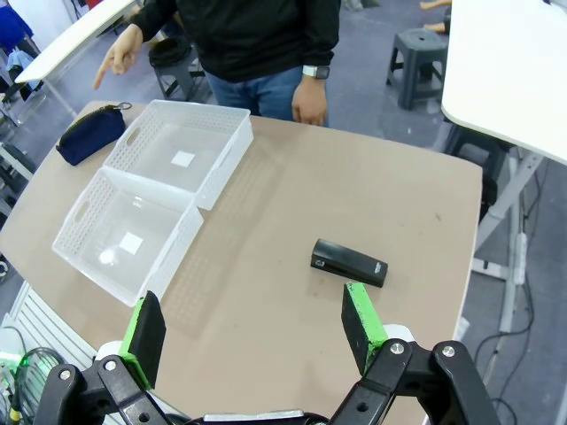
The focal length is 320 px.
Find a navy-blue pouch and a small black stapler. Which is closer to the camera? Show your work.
Navy-blue pouch: pixel (101, 126), depth ~ 74.6 cm
Small black stapler: pixel (331, 257), depth ~ 45.7 cm
Depths: 45.7 < 74.6
Closer to the camera: small black stapler
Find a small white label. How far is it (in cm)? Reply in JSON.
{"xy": [182, 158], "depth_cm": 68.2}
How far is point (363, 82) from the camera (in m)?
1.980
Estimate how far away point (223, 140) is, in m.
0.682
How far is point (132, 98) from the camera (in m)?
2.342
